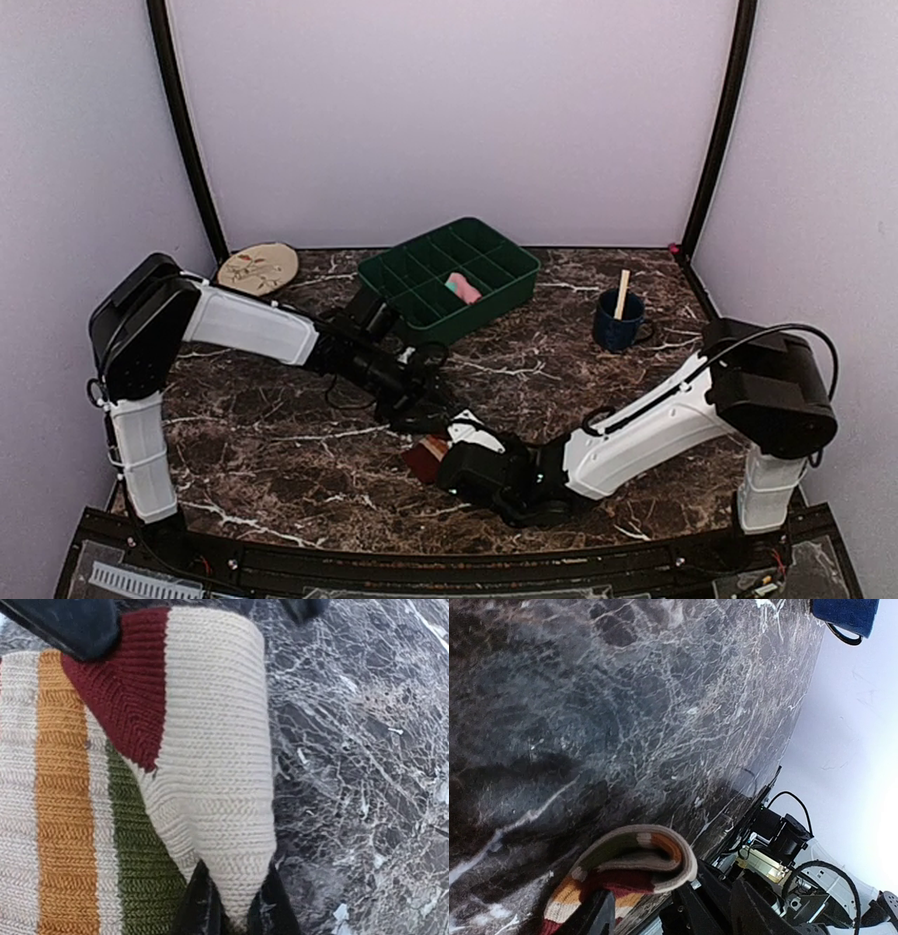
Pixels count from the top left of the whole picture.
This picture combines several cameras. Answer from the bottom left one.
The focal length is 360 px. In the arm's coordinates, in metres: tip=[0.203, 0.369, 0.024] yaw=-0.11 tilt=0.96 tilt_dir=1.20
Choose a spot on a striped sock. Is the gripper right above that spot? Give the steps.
Striped sock: at (103, 800)
Spot straight below the gripper: (232, 917)
Gap right in the image ≈ -0.038 m
Gap up in the image ≈ 0.030 m
Image right, in the arm's axes = (cos(yaw), sin(yaw)) = (cos(-0.11), sin(-0.11)) = (0.994, -0.110)
Image up, in the arm's axes = (-sin(yaw), cos(yaw)) = (0.110, 0.994)
Move = gap right × image right + gap up × image up = -0.038 × (0.994, -0.110) + 0.030 × (0.110, 0.994) = (-0.034, 0.034) m
Target = tip + move = (0.203, 0.369) + (-0.034, 0.034) = (0.169, 0.403) m
Length of the move = √((-0.034)² + 0.034²) = 0.048 m
Lined up (within 0.02 m)? 0.048 ≥ 0.02, so no
